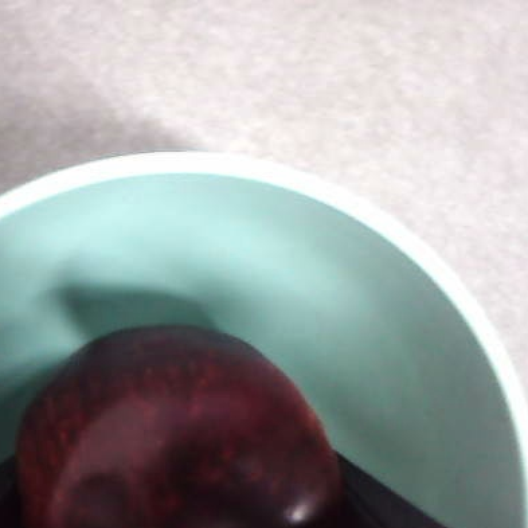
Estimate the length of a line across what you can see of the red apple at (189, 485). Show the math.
Real span ≈ 5.4 cm
Endpoints: (19, 485), (340, 485)
Span in pixels = 340 - 19 = 321 px
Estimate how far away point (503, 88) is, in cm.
16.7
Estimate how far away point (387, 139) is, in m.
0.163
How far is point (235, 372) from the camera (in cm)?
10.6
